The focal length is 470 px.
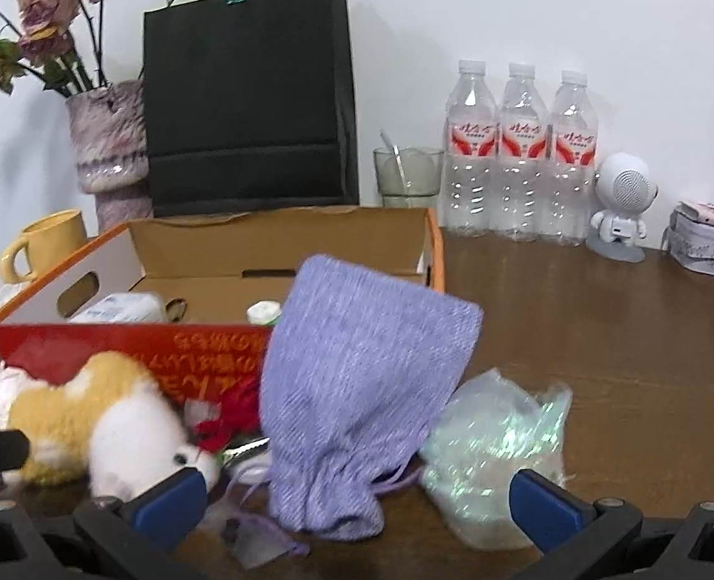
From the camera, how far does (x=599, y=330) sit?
36.5 cm

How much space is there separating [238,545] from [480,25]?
23.50 inches

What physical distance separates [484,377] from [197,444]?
142 millimetres

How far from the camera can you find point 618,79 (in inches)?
19.50

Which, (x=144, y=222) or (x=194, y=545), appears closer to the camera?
(x=194, y=545)

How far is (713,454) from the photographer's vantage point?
22.1cm

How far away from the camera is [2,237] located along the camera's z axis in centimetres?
79.0

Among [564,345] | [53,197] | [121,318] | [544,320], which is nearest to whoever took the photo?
[121,318]

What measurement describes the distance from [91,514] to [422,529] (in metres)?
0.17

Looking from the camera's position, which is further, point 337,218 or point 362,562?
point 337,218

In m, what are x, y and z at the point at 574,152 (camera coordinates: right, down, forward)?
(0.256, -0.172, 0.500)

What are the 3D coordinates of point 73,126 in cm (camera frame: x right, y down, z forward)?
(-38.4, -24.1, 53.0)

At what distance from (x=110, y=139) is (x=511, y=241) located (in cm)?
53.7

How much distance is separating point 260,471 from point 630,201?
522 mm

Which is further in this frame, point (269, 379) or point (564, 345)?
point (564, 345)

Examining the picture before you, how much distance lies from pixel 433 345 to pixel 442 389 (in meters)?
0.02

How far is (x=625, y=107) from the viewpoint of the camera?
509 mm

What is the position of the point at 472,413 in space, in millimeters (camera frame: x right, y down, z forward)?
(50, 53, 193)

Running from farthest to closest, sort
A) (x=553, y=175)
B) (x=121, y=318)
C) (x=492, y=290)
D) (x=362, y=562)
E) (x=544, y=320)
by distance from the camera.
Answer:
(x=553, y=175), (x=492, y=290), (x=544, y=320), (x=121, y=318), (x=362, y=562)

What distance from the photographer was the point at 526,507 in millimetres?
110

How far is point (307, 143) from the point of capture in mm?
503

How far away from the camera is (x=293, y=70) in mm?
473

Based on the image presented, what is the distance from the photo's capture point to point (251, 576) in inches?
6.92
